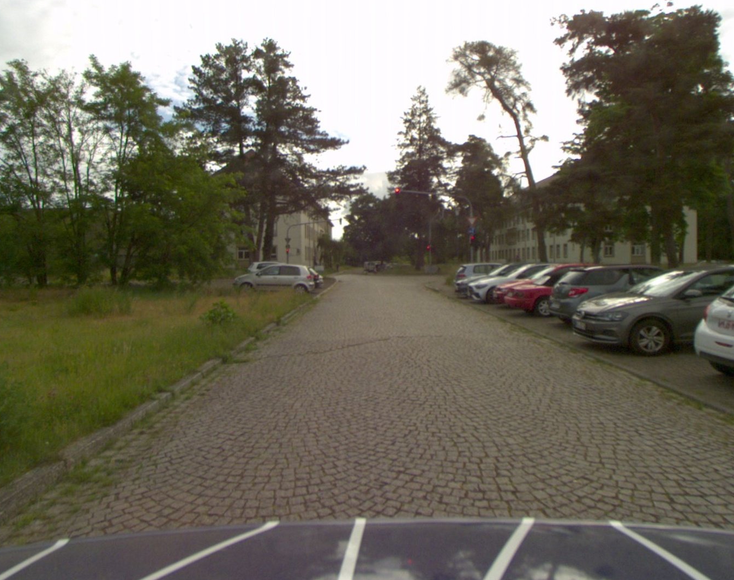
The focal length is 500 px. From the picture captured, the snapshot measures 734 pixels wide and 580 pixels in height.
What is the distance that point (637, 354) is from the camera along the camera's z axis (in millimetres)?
8099

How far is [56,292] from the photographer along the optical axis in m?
18.9

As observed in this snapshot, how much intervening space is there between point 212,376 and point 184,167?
635 inches

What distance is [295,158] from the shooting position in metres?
45.9

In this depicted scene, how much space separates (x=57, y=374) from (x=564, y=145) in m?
50.4

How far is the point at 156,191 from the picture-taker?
68.3 ft

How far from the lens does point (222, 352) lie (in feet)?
28.2

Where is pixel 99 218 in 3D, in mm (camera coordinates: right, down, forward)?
(-11463, -3060, 21012)

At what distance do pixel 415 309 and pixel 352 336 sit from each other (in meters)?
5.78

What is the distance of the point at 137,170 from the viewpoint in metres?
19.9

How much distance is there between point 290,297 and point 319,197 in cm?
2192

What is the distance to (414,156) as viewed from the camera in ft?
211

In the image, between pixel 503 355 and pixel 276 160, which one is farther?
pixel 276 160

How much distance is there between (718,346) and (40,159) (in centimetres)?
2675

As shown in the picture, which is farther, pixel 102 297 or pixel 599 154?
pixel 599 154

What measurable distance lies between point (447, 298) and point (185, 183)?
41.0 feet

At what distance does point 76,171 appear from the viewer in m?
21.7

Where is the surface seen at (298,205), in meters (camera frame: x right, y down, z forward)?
(-5.51, -6.78, 39.10)

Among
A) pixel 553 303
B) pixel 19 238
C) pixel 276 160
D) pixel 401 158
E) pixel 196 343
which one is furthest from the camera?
pixel 401 158

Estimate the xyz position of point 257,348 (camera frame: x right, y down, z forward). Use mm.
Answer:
(-2230, 1175, 10098)

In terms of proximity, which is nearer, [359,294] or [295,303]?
[295,303]

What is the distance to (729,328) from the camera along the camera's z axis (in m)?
6.03

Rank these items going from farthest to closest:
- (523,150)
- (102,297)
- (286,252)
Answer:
(286,252) → (523,150) → (102,297)
